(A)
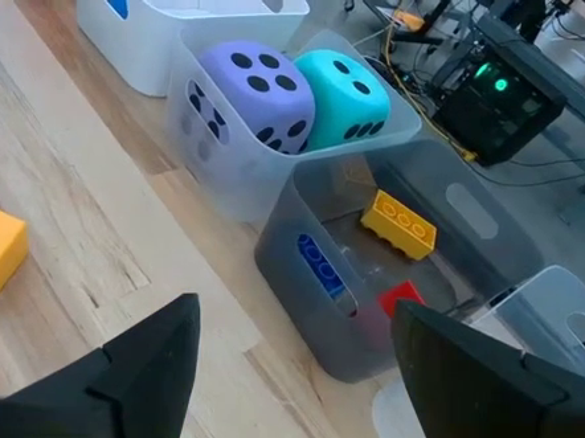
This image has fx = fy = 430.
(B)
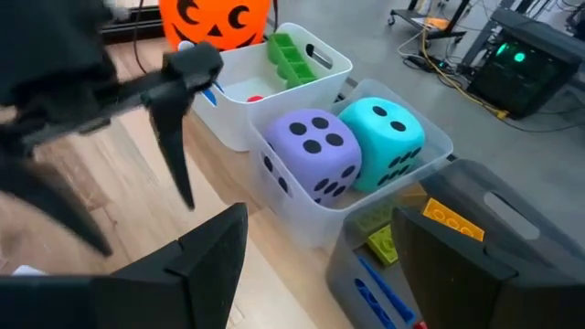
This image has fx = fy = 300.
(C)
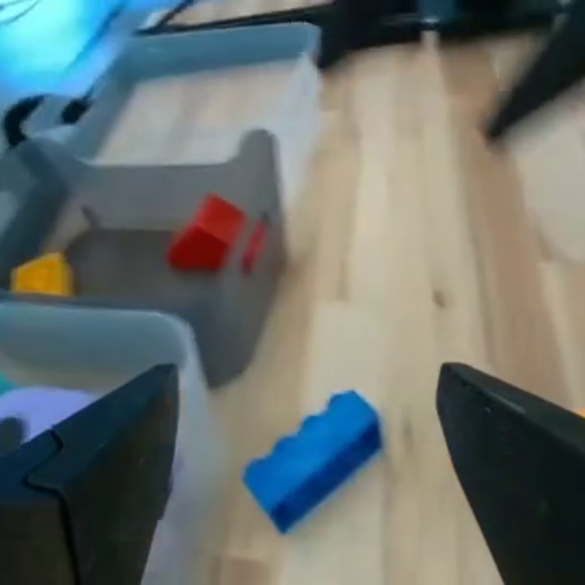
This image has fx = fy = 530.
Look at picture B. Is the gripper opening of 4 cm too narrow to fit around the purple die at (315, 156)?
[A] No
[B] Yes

B

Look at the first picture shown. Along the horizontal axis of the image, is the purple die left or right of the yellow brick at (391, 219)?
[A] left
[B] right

A

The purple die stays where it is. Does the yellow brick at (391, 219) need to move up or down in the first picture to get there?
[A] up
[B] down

A

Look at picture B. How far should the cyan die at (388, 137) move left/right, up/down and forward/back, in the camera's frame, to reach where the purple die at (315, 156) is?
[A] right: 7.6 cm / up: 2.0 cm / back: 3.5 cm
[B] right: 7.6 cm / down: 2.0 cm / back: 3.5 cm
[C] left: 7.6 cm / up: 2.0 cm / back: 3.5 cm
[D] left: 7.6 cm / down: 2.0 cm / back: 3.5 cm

D

